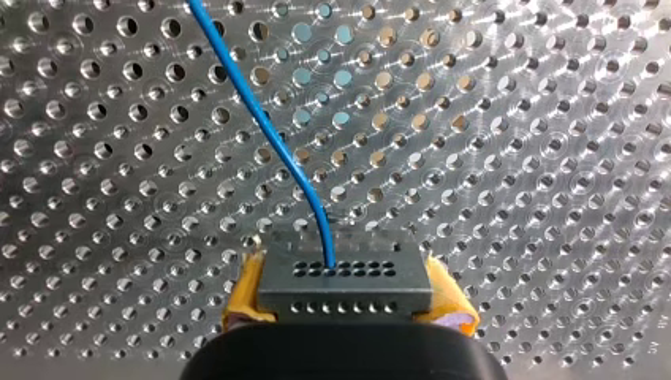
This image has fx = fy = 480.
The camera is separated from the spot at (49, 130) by 24cm.
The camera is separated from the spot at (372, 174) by 25cm.
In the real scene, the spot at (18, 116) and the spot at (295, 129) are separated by 14cm, point to point.
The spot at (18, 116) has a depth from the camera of 24cm.
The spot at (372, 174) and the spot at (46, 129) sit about 17cm from each other.
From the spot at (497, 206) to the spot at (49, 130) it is 24cm.
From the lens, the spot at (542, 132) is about 25cm away.
